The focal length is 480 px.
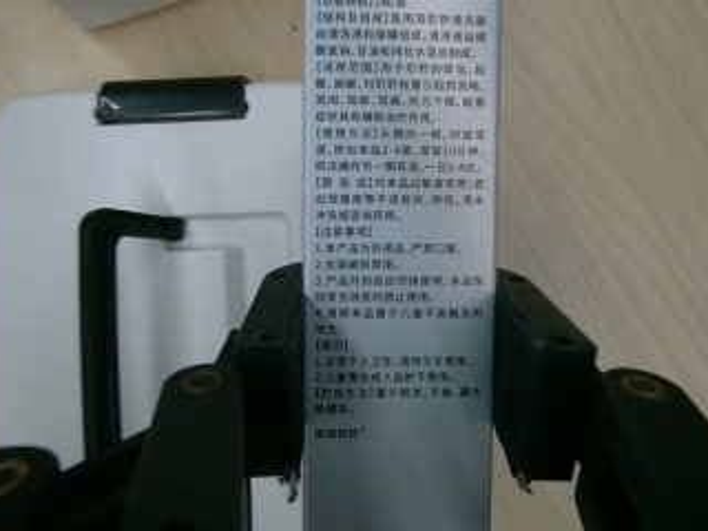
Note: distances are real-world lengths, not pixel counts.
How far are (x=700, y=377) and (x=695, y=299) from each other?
0.042 metres

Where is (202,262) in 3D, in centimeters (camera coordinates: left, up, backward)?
(7.0, 0.2, -22.0)

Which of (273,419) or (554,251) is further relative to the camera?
(554,251)

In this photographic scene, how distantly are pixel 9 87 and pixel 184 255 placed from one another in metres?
0.135

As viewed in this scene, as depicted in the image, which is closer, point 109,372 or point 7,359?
point 109,372

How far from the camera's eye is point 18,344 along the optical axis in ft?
0.702

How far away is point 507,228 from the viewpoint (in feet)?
0.843

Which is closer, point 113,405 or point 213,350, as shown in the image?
point 113,405

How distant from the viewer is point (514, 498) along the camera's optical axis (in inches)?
9.85

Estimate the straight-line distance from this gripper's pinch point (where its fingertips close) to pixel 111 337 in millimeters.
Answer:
123

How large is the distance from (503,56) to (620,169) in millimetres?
88

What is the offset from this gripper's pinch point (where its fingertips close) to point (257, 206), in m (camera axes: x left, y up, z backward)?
(0.051, 0.034, -0.109)

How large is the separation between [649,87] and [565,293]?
0.402ft

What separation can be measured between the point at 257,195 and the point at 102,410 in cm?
10.9

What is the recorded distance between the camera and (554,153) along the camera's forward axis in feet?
0.852

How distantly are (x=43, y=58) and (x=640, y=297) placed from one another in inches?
13.37

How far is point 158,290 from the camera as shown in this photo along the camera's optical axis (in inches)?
8.59

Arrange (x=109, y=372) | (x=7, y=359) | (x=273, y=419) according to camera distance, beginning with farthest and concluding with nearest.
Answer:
1. (x=7, y=359)
2. (x=109, y=372)
3. (x=273, y=419)

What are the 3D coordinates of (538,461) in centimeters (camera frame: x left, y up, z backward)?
(-2.9, -3.0, -7.5)

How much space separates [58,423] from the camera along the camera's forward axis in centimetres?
21.6

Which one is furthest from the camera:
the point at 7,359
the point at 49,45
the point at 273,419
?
the point at 49,45

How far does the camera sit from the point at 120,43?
0.813 ft

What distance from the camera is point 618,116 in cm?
26.2

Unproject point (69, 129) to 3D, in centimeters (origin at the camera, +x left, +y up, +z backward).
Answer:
(13.1, 6.3, -21.8)

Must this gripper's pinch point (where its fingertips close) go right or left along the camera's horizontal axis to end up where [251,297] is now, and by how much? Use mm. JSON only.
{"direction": "left", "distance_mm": 55}

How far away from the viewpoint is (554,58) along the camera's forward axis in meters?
0.261

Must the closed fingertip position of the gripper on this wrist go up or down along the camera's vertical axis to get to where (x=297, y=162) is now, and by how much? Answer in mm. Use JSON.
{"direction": "up", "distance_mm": 54}
